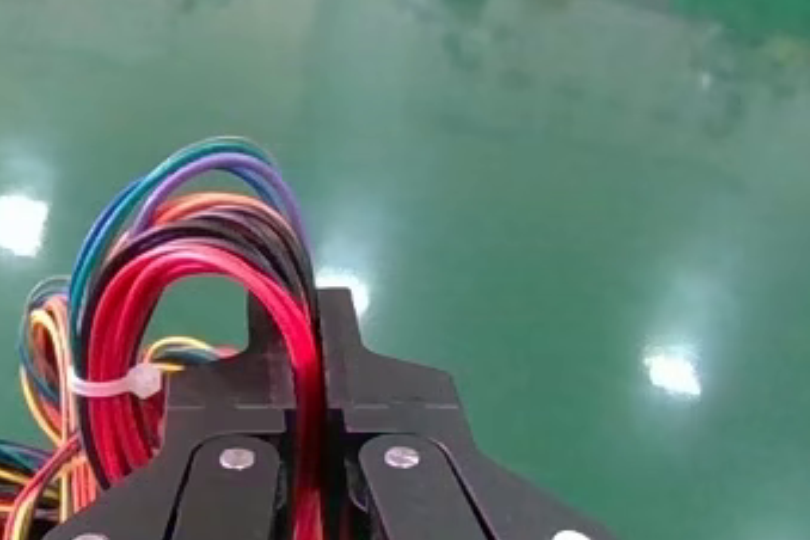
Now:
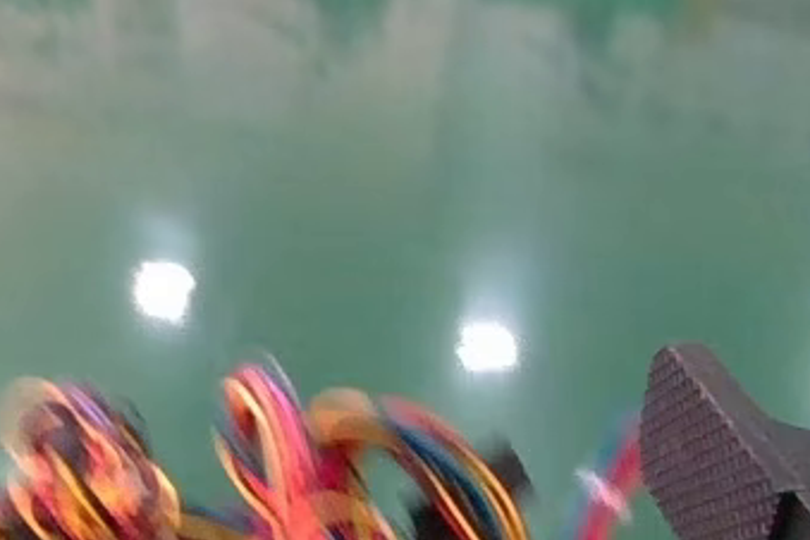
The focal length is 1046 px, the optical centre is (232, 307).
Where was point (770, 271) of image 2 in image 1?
[608, 237]
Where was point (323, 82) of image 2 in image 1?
[191, 19]
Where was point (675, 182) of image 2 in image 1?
[526, 146]
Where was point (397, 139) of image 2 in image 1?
[262, 84]
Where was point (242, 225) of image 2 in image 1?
[99, 160]
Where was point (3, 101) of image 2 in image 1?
out of view
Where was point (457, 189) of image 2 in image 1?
[318, 138]
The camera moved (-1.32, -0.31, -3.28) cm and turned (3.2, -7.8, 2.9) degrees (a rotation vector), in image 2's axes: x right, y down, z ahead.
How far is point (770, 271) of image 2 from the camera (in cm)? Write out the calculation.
Same point in image 1: (608, 237)
Lens distortion: small
With the camera's turn undone = (608, 237) rotated by (-3.2, 7.8, -2.9) degrees = (774, 269)
Shift in x = 774 − 770 = 4 px, too small to triangulate
Depth ≈ 248.5 cm
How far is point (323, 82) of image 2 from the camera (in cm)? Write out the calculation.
Same point in image 1: (191, 19)
Lens distortion: small
With the camera's turn undone = (191, 19) rotated by (-3.2, 7.8, -2.9) degrees = (320, 79)
Shift in x = 320 − 323 = -3 px, too small to triangulate
Depth ≈ 329.3 cm
